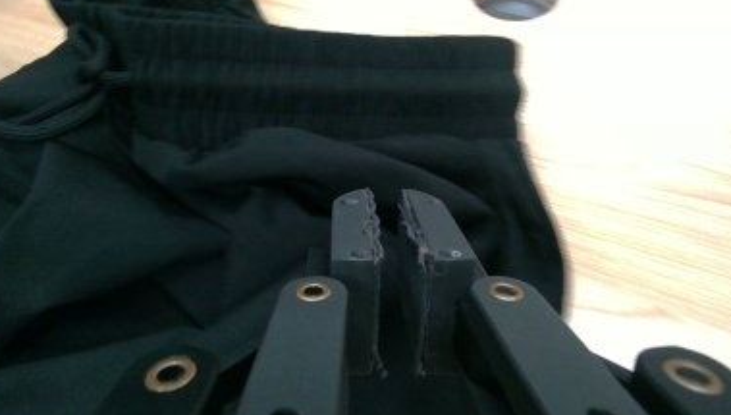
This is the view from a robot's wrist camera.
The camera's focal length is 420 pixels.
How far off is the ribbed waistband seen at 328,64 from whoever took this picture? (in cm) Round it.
17cm.
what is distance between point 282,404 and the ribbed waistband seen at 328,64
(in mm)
147mm.
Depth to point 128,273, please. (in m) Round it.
0.15m.
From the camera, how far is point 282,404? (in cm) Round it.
5cm.
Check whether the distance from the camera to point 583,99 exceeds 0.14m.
Yep.
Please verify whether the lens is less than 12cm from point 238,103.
Nope.
